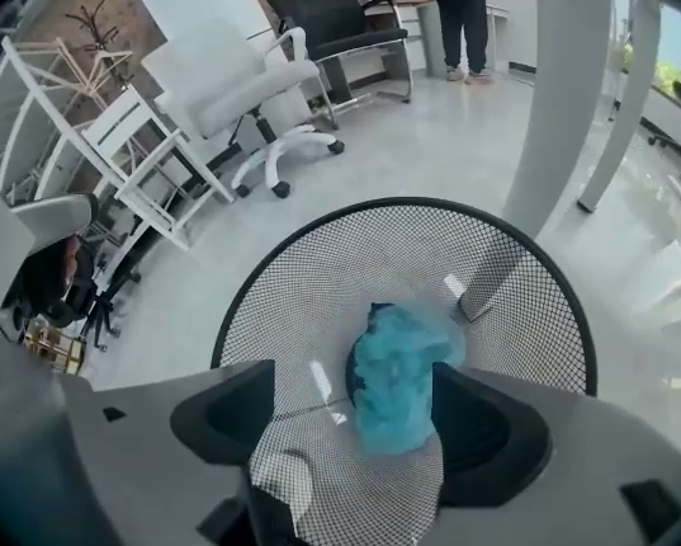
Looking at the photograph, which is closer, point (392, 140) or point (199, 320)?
point (199, 320)

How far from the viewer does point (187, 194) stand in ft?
4.775

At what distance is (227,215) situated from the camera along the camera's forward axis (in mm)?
844

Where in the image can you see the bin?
[320,281]

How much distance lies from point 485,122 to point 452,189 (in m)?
0.558

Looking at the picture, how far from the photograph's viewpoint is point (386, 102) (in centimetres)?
100.8

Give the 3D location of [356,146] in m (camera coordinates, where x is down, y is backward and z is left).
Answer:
(-0.554, -0.756, -0.070)

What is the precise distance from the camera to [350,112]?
1068mm

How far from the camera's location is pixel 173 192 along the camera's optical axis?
4.334 feet

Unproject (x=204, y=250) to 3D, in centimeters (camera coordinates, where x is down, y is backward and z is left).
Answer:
(-10.0, -76.4, 60.8)

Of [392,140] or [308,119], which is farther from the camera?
[308,119]

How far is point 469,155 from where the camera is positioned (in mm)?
517

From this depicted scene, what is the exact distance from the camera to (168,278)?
806mm

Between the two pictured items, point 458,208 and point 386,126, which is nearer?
point 458,208

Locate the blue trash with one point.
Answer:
(398, 372)

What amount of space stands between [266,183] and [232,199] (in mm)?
340

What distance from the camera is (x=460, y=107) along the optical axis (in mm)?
723

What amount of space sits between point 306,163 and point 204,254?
61.5 centimetres

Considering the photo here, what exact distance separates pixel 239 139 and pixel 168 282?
3.137ft
